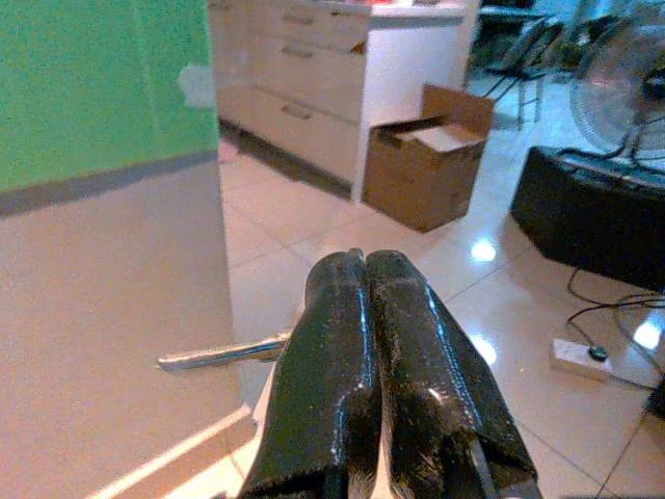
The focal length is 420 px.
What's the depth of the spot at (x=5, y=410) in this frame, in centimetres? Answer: 50.2 centimetres
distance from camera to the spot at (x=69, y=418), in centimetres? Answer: 56.6 centimetres
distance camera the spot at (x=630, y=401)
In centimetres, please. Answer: 94.1 centimetres
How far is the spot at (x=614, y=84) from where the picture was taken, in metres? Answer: 1.190 metres
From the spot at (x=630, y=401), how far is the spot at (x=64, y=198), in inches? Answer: 45.2 inches
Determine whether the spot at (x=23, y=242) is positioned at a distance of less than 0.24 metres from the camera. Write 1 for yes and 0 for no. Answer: 0
